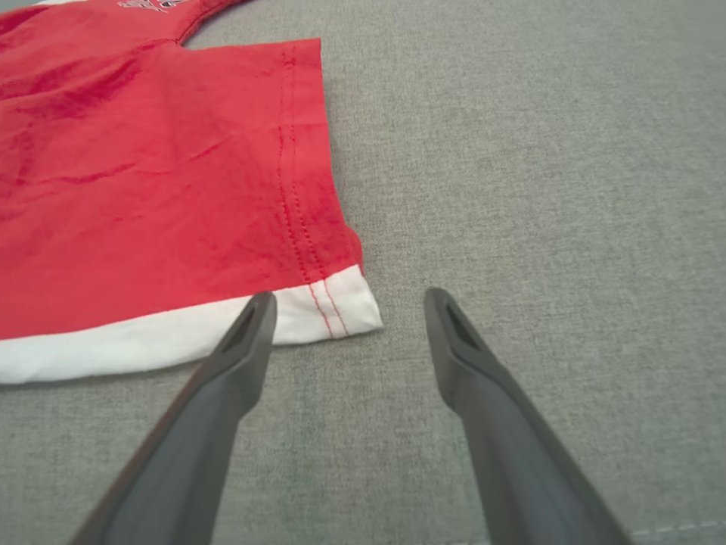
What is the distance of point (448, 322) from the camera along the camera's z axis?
0.295 feet

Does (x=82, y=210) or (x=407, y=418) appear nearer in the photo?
(x=407, y=418)

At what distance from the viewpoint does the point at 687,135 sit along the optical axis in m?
0.15

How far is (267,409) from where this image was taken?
0.11 meters

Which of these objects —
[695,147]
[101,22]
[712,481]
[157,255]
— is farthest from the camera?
[101,22]

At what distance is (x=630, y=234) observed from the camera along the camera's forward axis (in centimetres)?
12.6

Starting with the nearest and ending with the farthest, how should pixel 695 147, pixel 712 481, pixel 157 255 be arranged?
pixel 712 481
pixel 157 255
pixel 695 147

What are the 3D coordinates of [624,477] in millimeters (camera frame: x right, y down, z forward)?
(68, 53, 98)

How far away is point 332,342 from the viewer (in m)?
0.11

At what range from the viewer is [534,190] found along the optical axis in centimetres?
13.7

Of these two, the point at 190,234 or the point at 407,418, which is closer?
the point at 407,418

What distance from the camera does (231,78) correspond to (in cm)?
15.3

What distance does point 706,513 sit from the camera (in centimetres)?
9.5

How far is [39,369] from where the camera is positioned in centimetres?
11.0

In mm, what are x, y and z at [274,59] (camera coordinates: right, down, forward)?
(-38, -93, 157)

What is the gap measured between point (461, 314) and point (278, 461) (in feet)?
0.22

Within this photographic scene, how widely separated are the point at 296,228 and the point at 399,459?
7.3 cm

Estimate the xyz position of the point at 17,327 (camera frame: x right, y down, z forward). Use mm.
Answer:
(-118, 19, 115)

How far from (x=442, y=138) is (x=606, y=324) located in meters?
0.09

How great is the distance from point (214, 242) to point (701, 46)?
0.26m

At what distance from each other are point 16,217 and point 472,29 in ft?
0.78

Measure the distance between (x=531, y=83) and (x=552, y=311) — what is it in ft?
0.38

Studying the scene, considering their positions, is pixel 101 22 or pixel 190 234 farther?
pixel 101 22
